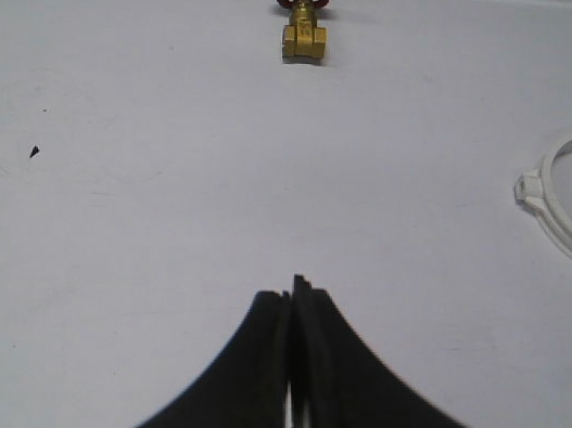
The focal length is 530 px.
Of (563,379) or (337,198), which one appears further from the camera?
(337,198)

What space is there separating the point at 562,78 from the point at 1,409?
47.5cm

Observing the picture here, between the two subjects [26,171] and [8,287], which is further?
[26,171]

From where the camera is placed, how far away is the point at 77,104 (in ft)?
1.30

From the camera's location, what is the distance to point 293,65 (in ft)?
1.44

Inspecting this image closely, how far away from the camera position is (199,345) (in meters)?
0.31

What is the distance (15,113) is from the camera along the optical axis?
0.39m

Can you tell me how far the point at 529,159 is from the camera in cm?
40.7

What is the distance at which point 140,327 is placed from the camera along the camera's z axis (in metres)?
0.31

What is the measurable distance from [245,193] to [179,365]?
12.4 cm

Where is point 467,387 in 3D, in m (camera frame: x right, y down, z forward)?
(0.105, 0.100, 0.311)

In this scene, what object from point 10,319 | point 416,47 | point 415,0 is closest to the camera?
point 10,319

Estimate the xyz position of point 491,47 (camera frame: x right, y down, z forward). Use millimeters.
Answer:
(182, -148, 471)

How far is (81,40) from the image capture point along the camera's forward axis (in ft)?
1.42

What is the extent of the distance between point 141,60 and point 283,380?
389mm

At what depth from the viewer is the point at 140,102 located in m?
0.40

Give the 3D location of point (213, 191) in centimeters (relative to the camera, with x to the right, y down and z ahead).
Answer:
(-5.0, -1.6, 36.7)

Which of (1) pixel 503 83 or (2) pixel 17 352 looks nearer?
(2) pixel 17 352

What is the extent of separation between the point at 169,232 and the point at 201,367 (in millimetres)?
91

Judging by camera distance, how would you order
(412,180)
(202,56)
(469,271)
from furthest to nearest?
(202,56)
(412,180)
(469,271)

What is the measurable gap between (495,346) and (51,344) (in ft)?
0.85

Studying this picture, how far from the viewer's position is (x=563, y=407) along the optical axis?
0.31 metres

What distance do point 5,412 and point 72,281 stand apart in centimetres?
7.7
